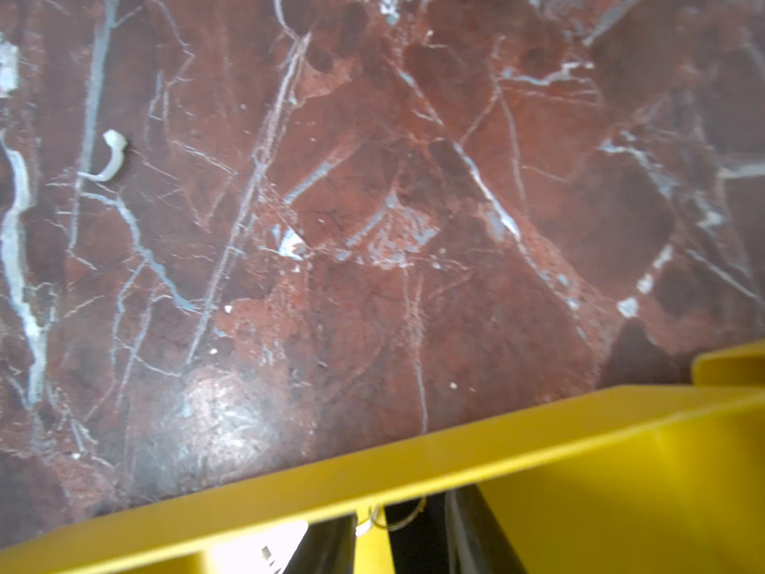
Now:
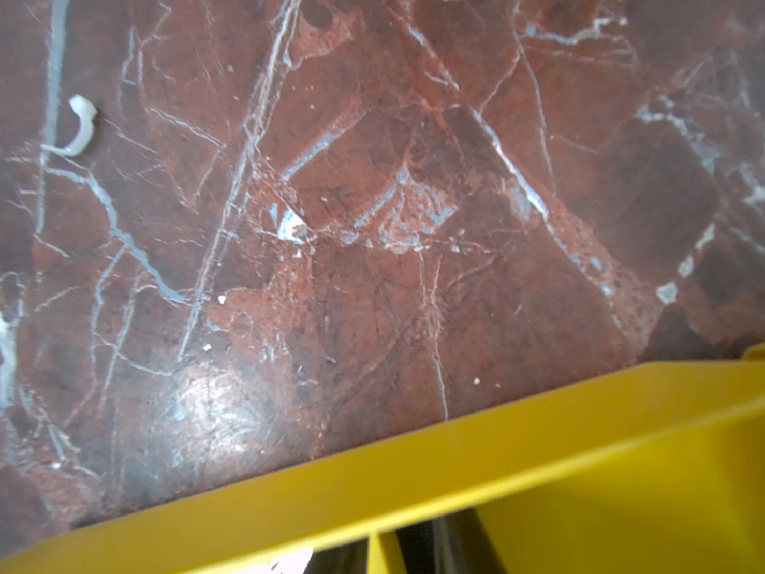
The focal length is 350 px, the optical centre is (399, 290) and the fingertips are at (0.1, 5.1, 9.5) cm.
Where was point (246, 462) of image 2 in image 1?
[244, 457]
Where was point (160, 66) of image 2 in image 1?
[183, 104]
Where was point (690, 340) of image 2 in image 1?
[648, 351]
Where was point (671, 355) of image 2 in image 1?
[630, 364]
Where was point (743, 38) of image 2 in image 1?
[697, 79]
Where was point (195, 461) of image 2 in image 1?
[199, 454]
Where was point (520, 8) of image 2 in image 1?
[498, 54]
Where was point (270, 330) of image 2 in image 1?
[269, 336]
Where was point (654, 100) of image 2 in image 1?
[616, 135]
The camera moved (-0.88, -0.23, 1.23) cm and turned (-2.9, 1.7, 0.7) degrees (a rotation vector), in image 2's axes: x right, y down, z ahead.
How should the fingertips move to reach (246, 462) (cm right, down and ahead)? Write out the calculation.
Match in image 1: (244, 457)
Lens distortion: small, but non-square pixels can throw off triangulation
Depth ≈ 11.0 cm
Right of the camera ≈ -4.8 cm
Down from the camera ≈ 5.1 cm
From the fingertips = (right, down, depth) − fingertips = (-4.8, 5.1, 11.0) − (0.1, 5.1, 9.5) = (-4.9, 0.0, 1.5) cm
Between the fingers? maybe
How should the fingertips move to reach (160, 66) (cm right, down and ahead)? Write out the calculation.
Match in image 1: (183, 104)
Lens distortion: small
Corrected for the turn = (183, 104) rotated by (2.9, -1.7, -0.7) degrees = (159, 80)
Shift in y = 80 − 66 = 14 px
Pixels from centre = 80 − 290 = -210 px
Depth = (focal length × move down − pixels from centre × move ahead) / shift = (350 × (-0.23) − (-210) × 1.23) / 14 = (-80.5 − (-258.3)) / 14 = 177.8 / 14 = 12.7 cm
Right of the camera ≈ -8.7 cm
Down from the camera ≈ -7.6 cm
From the fingertips = (right, down, depth) − fingertips = (-8.7, -7.6, 12.7) − (0.1, 5.1, 9.5) = (-8.8, -12.7, 3.2) cm
Between the fingers? no
